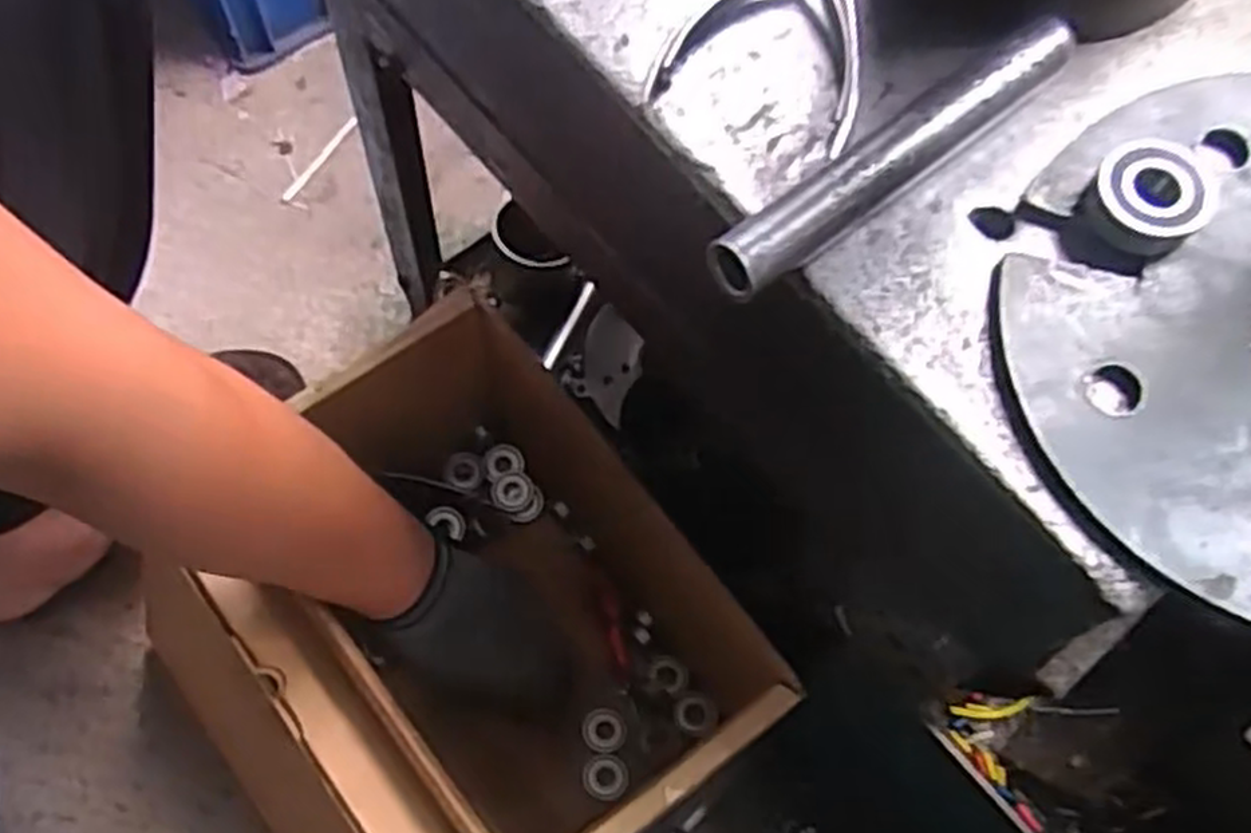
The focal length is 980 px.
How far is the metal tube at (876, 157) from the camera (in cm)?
31.5
